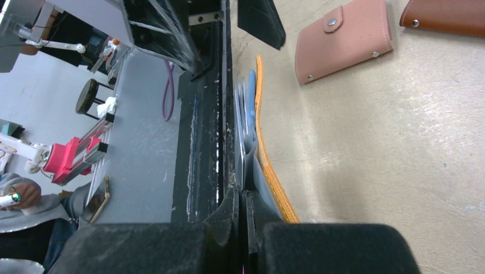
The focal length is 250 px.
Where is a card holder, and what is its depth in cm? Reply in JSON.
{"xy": [346, 38], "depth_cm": 26.4}
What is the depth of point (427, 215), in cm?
18.8
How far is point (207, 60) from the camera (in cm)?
49.2
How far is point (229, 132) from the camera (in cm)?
39.5
